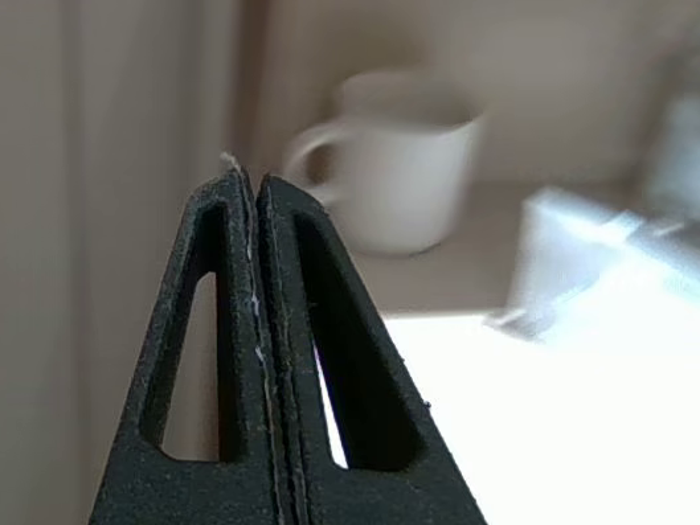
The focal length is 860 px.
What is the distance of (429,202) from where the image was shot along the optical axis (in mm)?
591

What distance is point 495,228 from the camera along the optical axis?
632 millimetres

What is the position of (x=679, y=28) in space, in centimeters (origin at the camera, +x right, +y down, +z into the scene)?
(22.5, -16.4, 64.9)

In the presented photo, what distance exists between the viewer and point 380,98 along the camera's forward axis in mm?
585

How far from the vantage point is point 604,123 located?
690mm

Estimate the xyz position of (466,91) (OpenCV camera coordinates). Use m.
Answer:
(0.080, -0.121, 0.633)

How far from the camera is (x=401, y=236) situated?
59.7 centimetres

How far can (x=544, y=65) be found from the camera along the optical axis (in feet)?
2.112

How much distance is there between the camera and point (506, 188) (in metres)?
0.673

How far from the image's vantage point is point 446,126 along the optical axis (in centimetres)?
58.4

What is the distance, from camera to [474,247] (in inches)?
24.10
